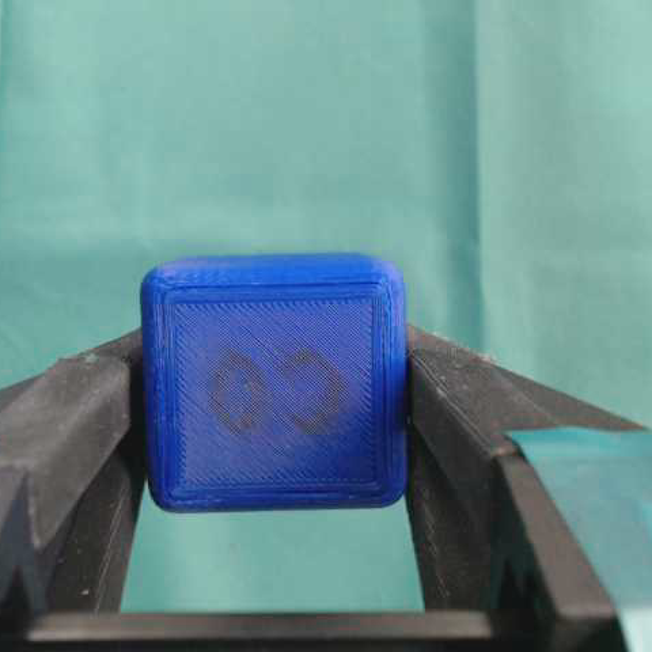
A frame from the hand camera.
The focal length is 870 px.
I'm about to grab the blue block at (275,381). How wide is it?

4.3 cm.

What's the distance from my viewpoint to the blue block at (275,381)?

14.2 cm.

